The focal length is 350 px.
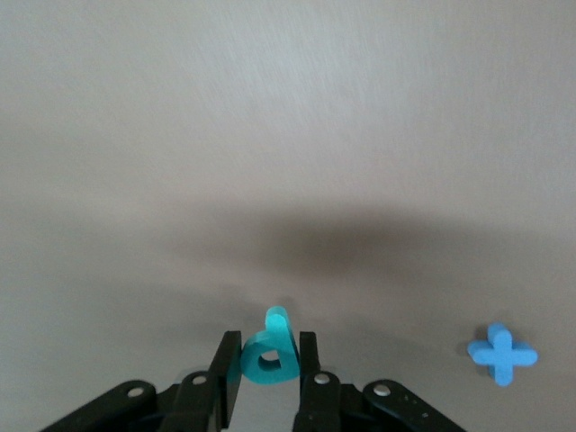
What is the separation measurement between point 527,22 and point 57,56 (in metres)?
0.216

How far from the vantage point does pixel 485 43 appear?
5.88 inches

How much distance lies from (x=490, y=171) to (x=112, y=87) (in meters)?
0.184

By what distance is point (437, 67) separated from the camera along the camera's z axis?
15.3 centimetres

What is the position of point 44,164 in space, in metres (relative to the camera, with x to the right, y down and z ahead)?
(-0.129, -0.029, 0.181)

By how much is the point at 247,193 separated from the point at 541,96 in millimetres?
138

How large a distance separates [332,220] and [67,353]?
6.82 inches

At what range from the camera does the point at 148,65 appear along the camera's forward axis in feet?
0.544

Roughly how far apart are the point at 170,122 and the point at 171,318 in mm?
104

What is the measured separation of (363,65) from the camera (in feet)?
0.512

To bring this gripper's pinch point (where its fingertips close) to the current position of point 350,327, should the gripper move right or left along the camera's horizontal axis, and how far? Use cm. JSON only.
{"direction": "right", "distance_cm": 4.1}

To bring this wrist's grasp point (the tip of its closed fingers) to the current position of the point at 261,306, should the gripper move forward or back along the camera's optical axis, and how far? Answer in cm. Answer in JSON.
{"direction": "forward", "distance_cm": 1.9}

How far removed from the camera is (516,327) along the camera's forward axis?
0.172 metres

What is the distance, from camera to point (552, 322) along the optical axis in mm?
170

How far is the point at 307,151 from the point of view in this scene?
0.166 meters

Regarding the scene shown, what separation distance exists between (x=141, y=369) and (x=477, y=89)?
22.6 cm

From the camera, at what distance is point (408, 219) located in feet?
0.549

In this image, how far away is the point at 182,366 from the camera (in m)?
0.196

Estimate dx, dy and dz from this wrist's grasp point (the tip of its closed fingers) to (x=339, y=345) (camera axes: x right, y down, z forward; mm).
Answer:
(36, 4, 19)

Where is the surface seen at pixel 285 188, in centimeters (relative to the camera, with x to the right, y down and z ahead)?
(-0.2, -1.5, 17.0)

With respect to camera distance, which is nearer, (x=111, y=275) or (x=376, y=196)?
(x=376, y=196)

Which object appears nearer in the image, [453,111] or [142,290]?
[453,111]

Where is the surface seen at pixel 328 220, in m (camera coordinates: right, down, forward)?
(0.019, 0.000, 0.171)

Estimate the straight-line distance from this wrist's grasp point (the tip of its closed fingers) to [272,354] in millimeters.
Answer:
23

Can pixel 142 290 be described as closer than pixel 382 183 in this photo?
No
